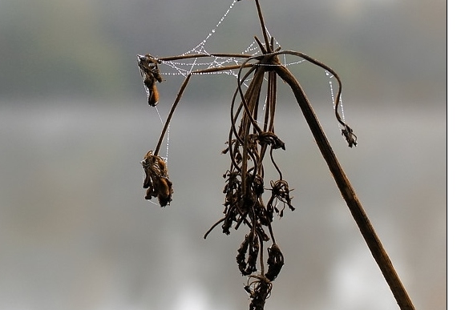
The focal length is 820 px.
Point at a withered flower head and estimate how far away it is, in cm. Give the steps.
Pixel: (156, 179)
Opposite edges: (149, 150), (163, 206)
Apparent size = √((163 − 149)² + (206 − 150)²) = 58 px
Real size ≈ 2.0 cm
Distance = focal length × real size ÷ apparent size = 820 × 2.0 ÷ 58 = 28.3 cm
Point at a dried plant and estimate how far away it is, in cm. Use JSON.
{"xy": [256, 164], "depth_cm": 28.5}
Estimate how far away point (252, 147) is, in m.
0.285
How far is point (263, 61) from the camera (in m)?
0.287
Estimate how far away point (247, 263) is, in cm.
30.4
